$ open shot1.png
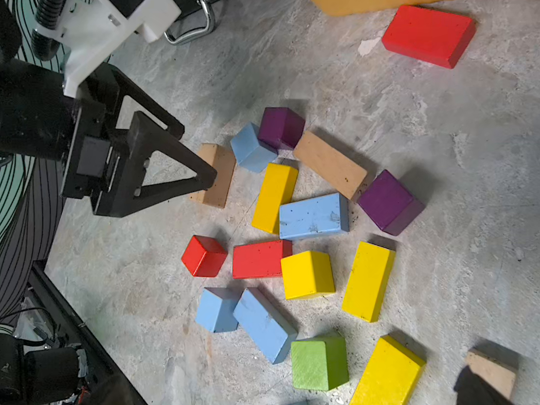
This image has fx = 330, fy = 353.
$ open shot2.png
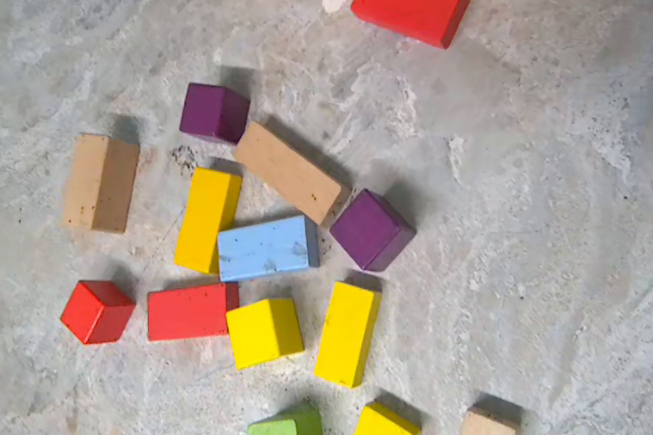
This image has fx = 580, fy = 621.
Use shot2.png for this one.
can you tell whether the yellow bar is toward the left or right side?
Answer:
Left.
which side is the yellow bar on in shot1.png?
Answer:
Right.
